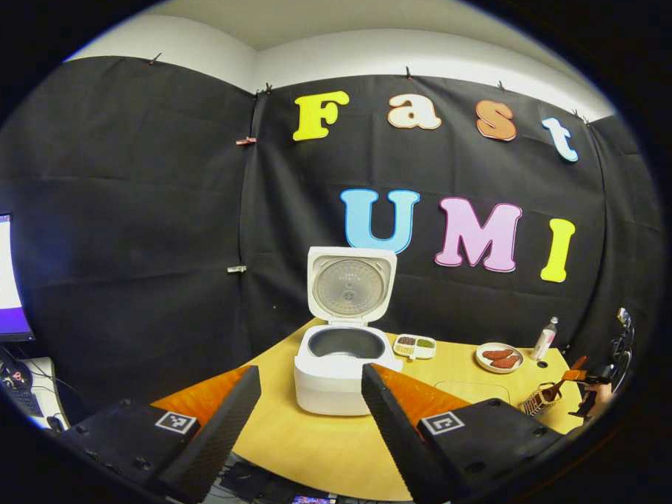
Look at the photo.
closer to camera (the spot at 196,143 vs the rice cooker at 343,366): rice cooker at 343,366
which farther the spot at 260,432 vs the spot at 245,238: spot at 245,238
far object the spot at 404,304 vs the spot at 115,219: spot at 404,304
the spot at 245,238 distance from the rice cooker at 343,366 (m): 0.904
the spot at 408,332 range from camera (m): 0.934
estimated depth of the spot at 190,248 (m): 0.850
